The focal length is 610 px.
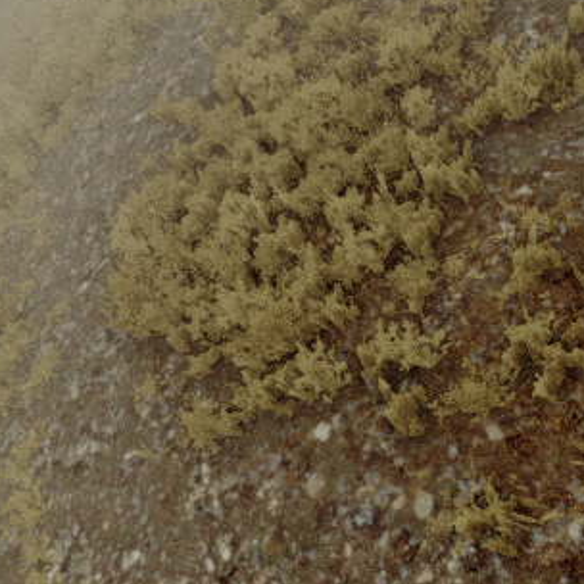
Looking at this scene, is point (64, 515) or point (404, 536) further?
point (64, 515)

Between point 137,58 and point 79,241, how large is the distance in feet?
14.4

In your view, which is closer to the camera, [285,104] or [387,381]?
[387,381]

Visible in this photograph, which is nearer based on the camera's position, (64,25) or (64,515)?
(64,515)

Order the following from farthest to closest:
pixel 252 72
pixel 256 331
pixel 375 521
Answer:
1. pixel 252 72
2. pixel 256 331
3. pixel 375 521

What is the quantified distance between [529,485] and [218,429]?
2787mm

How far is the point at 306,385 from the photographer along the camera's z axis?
5.19m

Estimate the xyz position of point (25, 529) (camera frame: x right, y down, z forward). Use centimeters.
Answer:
(-289, 257, 663)

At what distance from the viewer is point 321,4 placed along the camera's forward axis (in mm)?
9041

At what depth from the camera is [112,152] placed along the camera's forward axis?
10.1 m

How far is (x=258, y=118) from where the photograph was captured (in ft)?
26.3

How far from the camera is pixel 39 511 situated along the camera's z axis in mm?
6618

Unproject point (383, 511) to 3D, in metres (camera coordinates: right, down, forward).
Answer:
(0.69, 1.68, 4.70)

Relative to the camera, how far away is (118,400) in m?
6.93

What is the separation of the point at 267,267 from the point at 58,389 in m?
3.23

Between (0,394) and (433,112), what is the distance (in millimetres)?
6405

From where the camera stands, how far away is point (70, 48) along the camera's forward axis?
1241cm

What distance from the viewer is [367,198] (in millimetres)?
6519

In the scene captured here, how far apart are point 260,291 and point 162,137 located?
14.9 feet

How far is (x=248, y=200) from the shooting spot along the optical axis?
6975 mm

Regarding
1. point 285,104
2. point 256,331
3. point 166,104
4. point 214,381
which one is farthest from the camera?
point 166,104

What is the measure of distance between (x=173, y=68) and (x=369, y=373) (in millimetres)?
7575

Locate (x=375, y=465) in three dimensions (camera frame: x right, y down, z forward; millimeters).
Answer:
(666, 1393, 4928)
